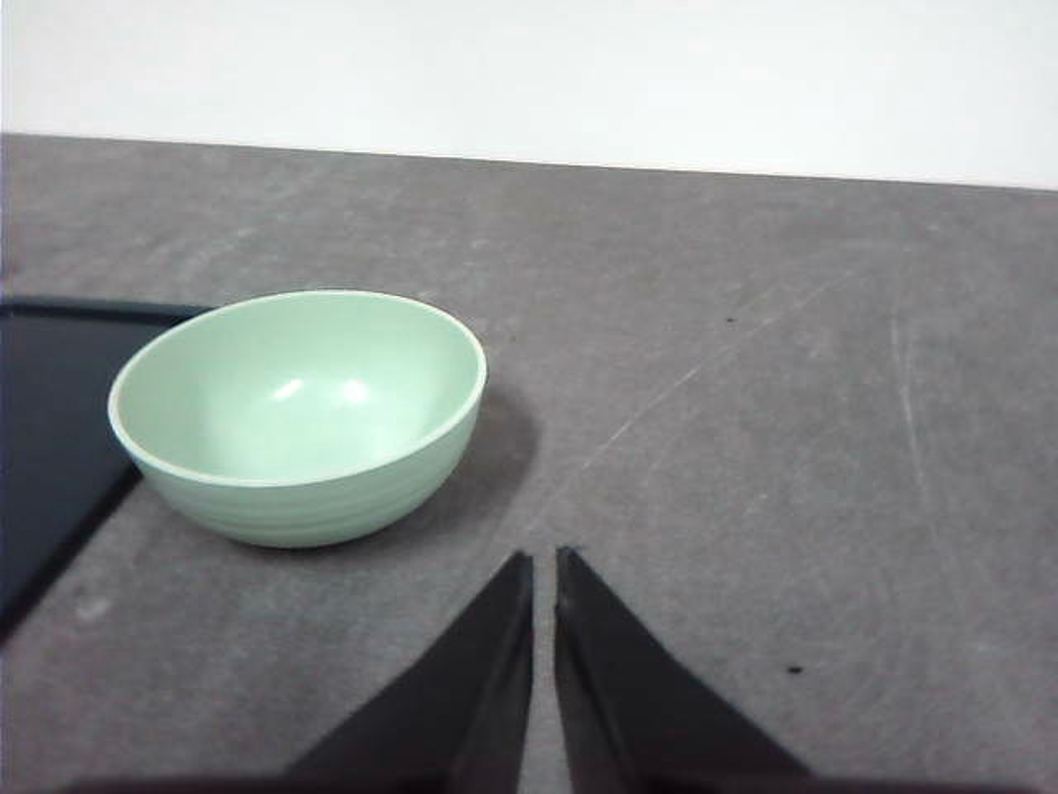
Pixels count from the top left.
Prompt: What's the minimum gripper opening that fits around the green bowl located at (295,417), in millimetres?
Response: Around 124 mm.

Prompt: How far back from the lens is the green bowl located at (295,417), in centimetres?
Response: Around 35.0 cm.

